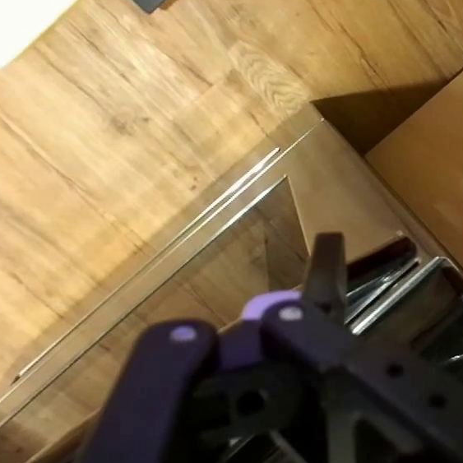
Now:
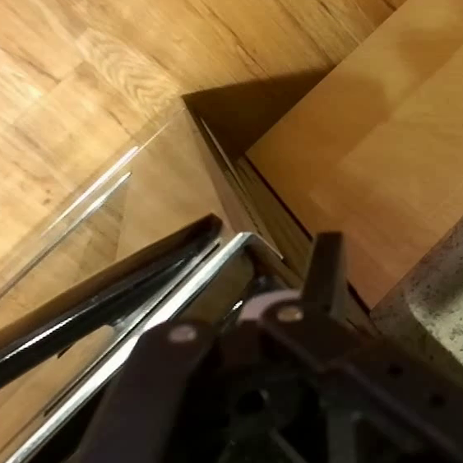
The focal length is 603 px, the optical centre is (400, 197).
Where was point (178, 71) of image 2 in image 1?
[309, 80]
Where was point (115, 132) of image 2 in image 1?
[253, 131]
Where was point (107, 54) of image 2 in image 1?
[252, 63]
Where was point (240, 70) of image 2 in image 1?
[363, 80]
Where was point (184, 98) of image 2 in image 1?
[314, 103]
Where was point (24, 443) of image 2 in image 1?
hidden
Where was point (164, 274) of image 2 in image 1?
[373, 280]
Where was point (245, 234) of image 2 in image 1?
[439, 258]
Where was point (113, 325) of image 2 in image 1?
hidden
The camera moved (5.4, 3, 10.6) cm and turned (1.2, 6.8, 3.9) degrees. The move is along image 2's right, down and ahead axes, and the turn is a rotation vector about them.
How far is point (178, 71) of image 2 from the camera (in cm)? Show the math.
Same point in image 1: (309, 80)
Lens distortion: small
Without the rotation = (309, 80) rotated by (-1.2, -6.8, -3.9) degrees = (227, 99)
Disparity in x = 227 - 178 = 49 px
Pixels from centre = 227 - 400 = -173 px
Depth = (focal length * move right - pixels from centre * move ahead) / disparity = (603 * 5.4 - (-173) * 10.6) / 49 = (3256.2 - (-1833.8)) / 49 = 5090 / 49 = 103.9 cm
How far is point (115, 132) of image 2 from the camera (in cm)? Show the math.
Same point in image 1: (253, 131)
Lens distortion: small
Without the rotation = (253, 131) rotated by (-1.2, -6.8, -3.9) degrees = (171, 155)
Disparity in x = 171 - 115 = 56 px
Pixels from centre = 171 - 400 = -229 px
Depth = (focal length * move right - pixels from centre * move ahead) / disparity = (603 * 5.4 - (-229) * 10.6) / 56 = (3256.2 - (-2427.4)) / 56 = 5683.6 / 56 = 101.5 cm
